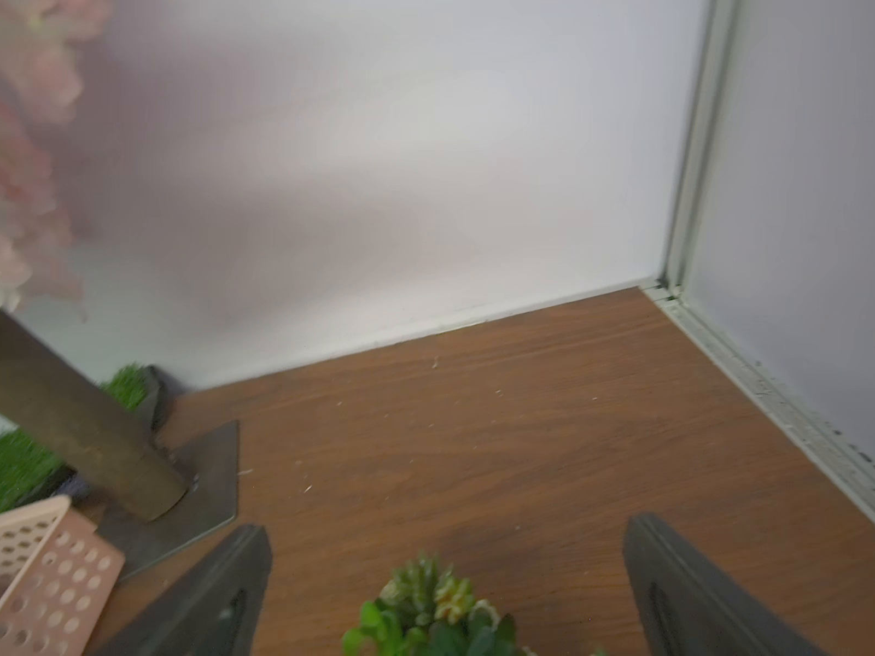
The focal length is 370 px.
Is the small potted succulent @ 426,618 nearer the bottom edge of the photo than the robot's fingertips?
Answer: Yes
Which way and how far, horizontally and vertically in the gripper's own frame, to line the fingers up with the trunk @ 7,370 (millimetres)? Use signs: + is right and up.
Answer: [-331, -66]
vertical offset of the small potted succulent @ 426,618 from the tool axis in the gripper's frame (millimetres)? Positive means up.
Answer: -161
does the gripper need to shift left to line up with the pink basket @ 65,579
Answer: Yes
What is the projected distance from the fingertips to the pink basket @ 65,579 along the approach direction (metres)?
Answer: 0.120
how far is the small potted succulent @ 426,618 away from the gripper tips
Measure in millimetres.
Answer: 174
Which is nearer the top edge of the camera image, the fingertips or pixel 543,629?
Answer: The fingertips
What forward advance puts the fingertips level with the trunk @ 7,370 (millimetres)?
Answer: 177
